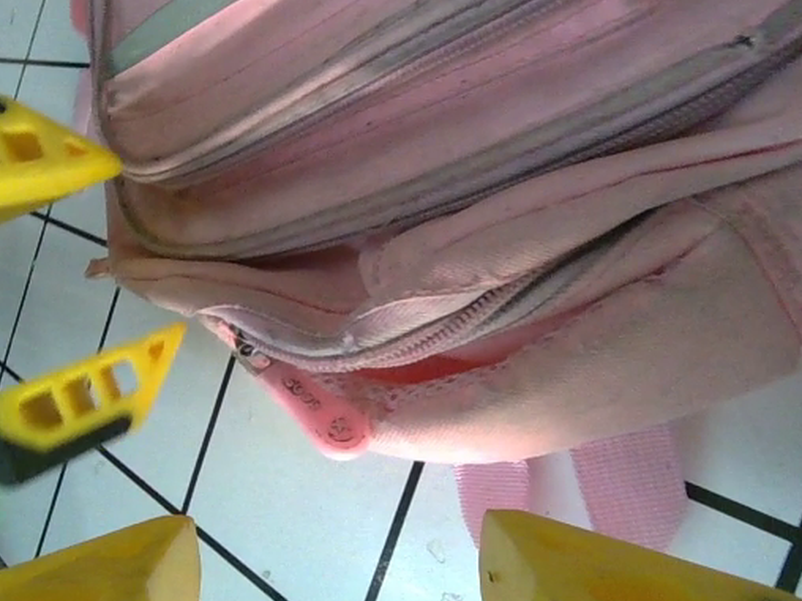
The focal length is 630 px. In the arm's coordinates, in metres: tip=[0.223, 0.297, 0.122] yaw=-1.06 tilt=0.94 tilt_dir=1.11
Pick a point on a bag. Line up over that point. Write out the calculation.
Bag: pixel (482, 186)
Where the gripper would land: (572, 511)
Error right in the picture ≈ 0.007 m, ignoring height (the point only appears left of the landing spot because of the viewpoint)
Error up in the picture ≈ 0.076 m
Picture right, in the arm's axes = (cos(yaw), sin(yaw)) = (cos(-1.06), sin(-1.06)) = (0.489, -0.872)
Picture up, in the arm's axes = (-sin(yaw), cos(yaw)) = (0.872, 0.489)
Move = error right * picture right + error up * picture up = 0.007 * (0.489, -0.872) + 0.076 * (0.872, 0.489) = (0.070, 0.031) m
Goal = tip + move = (0.223, 0.297) + (0.070, 0.031) = (0.293, 0.328) m
Distance to move = sqrt(0.070^2 + 0.031^2) = 0.077 m
Lined up before the move (within 0.02 m)? 0.077 >= 0.02, so no
